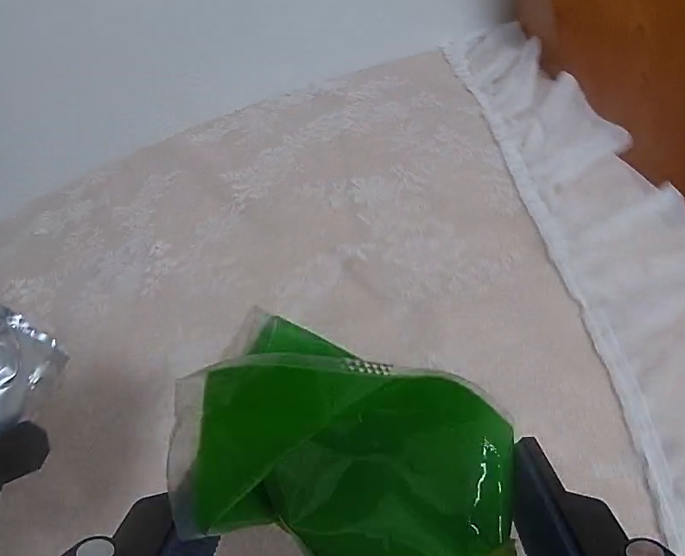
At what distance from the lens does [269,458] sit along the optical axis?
3.20 inches

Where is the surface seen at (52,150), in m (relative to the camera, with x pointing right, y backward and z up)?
(-0.305, -0.489, 0.137)

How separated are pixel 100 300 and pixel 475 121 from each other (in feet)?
1.078

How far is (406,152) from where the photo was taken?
395mm

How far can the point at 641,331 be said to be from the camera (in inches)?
9.20

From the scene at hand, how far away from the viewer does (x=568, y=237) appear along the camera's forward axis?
0.952 ft

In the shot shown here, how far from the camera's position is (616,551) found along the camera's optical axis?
0.229 ft

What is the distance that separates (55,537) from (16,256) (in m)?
0.340

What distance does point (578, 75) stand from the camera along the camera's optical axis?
35.9 cm

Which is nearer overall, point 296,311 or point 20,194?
point 296,311

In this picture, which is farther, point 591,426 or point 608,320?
point 608,320

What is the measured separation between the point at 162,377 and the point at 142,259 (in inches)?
5.03

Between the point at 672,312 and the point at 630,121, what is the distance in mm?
221

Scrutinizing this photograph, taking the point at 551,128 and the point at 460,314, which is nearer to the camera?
the point at 460,314

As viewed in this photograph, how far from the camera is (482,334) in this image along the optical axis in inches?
10.74

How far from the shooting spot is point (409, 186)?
36.8 cm

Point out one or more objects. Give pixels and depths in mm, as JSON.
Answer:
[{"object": "green plastic wrapper", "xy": [371, 489], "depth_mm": 83}]

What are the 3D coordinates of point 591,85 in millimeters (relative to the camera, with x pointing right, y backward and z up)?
(190, -363, 153)
